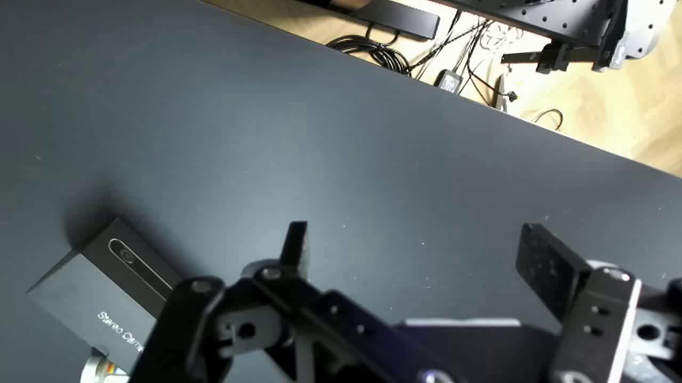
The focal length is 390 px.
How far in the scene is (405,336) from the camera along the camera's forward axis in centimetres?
8.2

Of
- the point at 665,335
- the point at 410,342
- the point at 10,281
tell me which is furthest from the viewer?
the point at 10,281

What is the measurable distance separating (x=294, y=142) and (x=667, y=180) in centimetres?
57.3

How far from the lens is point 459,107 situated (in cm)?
51.5

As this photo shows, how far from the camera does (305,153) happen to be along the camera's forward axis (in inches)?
19.85

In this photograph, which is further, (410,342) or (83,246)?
(83,246)

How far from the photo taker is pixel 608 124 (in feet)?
4.910

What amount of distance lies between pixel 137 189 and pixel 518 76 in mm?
1317

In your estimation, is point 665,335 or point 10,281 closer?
point 665,335

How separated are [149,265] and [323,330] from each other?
0.466m

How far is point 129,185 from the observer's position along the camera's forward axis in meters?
0.484

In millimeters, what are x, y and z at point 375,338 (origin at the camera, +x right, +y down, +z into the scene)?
(7, 31, 83)

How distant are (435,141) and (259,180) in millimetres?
238

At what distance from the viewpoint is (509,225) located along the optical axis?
58.9cm

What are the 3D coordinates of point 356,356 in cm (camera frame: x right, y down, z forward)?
(0.3, 3.3, 7.8)

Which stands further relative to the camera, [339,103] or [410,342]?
[339,103]

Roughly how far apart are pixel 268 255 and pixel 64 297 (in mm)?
233

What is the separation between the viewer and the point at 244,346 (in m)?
0.114

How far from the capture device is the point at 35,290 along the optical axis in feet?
1.330

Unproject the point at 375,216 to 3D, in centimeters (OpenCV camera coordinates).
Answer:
(4.5, 3.2, 54.9)

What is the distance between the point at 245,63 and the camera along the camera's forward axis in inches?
17.99

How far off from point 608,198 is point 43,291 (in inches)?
29.44

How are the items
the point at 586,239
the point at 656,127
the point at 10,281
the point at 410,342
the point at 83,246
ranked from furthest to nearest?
the point at 656,127, the point at 586,239, the point at 10,281, the point at 83,246, the point at 410,342
